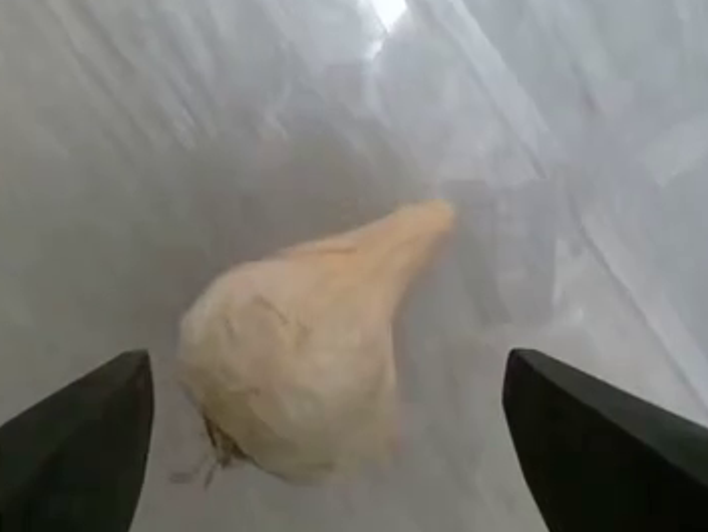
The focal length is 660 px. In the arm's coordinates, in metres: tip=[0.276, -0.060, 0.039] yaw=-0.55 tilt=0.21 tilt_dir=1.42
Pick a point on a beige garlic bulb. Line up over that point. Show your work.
Beige garlic bulb: pixel (285, 328)
Where the gripper would land: (331, 379)
Offset right in the picture ≈ -0.009 m
Offset up in the picture ≈ 0.009 m
Picture right, in the arm's axes = (cos(yaw), sin(yaw)) = (cos(-0.55), sin(-0.55)) = (0.853, -0.523)
Picture up, in the arm's axes = (-sin(yaw), cos(yaw)) = (0.523, 0.853)
Move = offset right · picture right + offset up · picture up = -0.009 · (0.853, -0.523) + 0.009 · (0.523, 0.853) = (-0.003, 0.012) m
Target = tip + move = (0.276, -0.060) + (-0.003, 0.012) = (0.273, -0.048) m
Length of the move = √((-0.003)² + 0.012²) = 0.012 m
Lined up to begin with (within 0.02 m)? 0.012 < 0.02, so yes
